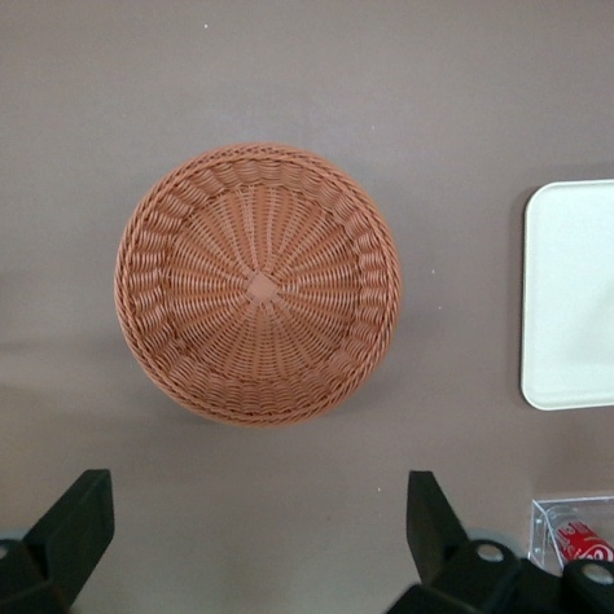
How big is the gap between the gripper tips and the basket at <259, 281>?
15.9 inches

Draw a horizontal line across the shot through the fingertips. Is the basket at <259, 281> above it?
yes

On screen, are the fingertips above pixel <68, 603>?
yes

